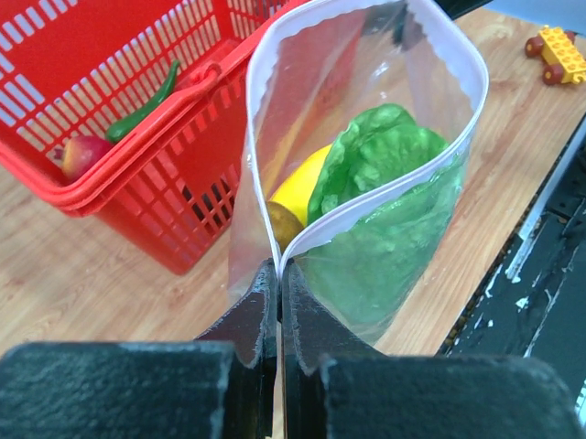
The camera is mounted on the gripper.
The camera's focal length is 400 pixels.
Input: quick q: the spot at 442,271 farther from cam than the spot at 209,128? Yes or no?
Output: Yes
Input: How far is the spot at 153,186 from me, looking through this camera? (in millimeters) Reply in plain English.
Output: From where the picture was taken, the spot at 153,186 is about 331 millimetres away.
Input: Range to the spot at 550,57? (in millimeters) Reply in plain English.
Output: The depth of the spot at 550,57 is 586 millimetres.
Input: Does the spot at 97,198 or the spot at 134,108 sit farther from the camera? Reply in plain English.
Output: Of the spot at 97,198 and the spot at 134,108, the one with the larger depth is the spot at 134,108.
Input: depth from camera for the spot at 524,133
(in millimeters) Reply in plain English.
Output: The spot at 524,133 appears at a camera distance of 547 millimetres.
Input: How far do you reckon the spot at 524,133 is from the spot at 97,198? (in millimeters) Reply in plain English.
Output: Going straight from the spot at 524,133 to the spot at 97,198 covers 540 millimetres.
